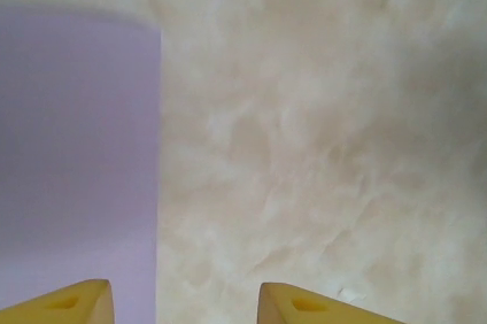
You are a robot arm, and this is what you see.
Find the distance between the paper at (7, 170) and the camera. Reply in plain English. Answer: From where the picture was taken, the paper at (7, 170) is about 15.4 cm away.
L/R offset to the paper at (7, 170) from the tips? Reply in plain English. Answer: The side-to-side move that centers the gripper on the paper at (7, 170) is 6.1 cm left.
